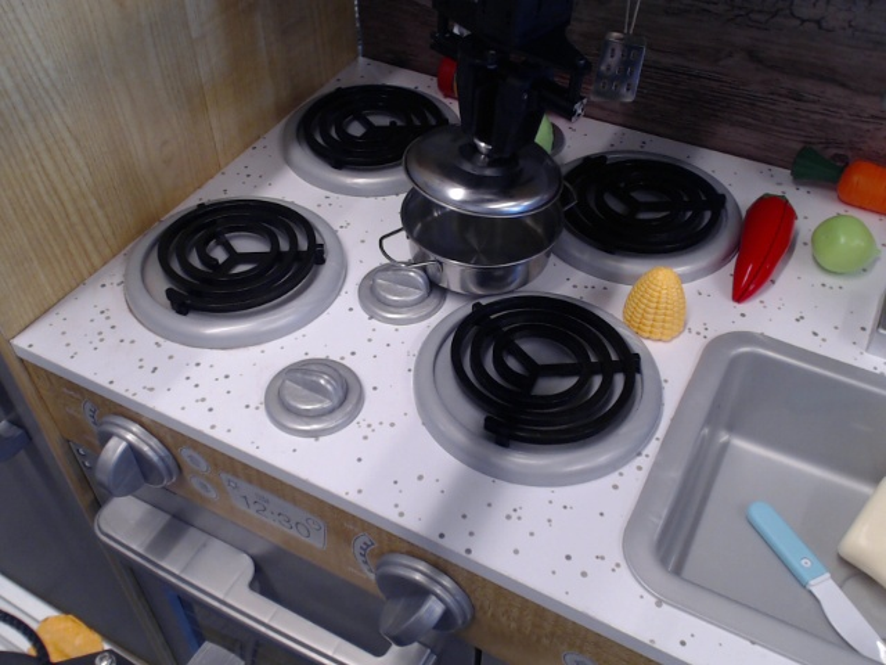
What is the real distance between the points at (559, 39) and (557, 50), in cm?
1.1
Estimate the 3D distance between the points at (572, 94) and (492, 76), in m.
0.051
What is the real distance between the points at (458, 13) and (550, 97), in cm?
6.8
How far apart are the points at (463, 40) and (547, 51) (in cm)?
6.0
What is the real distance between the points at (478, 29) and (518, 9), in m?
0.031
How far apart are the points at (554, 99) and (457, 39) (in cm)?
7.1
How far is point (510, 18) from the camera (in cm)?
40.8
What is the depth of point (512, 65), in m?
0.440
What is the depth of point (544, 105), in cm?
43.1
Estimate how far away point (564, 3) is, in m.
0.426
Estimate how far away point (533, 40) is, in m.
0.422
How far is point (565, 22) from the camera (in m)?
0.435
